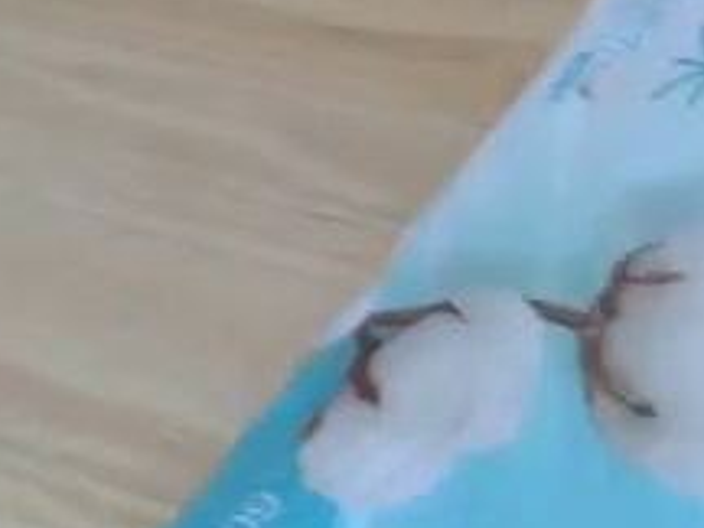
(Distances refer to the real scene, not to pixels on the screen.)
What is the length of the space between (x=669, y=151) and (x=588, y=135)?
15 millimetres

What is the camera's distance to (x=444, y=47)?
0.33m

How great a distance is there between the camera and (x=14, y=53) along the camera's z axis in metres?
0.36

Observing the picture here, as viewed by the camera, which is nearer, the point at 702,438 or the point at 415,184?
the point at 702,438

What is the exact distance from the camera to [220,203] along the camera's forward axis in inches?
12.00

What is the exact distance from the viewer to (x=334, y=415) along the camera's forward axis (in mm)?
185

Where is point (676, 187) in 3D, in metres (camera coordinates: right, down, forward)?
(0.058, -0.013, 0.200)

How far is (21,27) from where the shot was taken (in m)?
0.37

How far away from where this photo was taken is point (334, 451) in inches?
7.03

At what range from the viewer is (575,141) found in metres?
0.21

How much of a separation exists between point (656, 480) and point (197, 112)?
7.99 inches

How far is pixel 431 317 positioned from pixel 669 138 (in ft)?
0.19

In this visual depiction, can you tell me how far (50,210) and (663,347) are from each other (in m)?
0.20

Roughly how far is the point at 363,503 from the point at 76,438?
0.385 ft

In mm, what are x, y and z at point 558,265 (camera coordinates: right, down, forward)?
(36, 1, 193)

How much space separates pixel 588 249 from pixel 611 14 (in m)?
0.06

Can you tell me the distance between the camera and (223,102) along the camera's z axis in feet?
1.08

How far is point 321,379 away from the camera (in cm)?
19.4

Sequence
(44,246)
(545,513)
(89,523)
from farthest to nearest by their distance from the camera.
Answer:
(44,246), (89,523), (545,513)

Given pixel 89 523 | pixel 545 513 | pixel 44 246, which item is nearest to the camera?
pixel 545 513

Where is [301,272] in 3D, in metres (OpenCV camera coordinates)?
(-0.014, 0.003, 0.286)

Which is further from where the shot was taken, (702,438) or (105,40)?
(105,40)
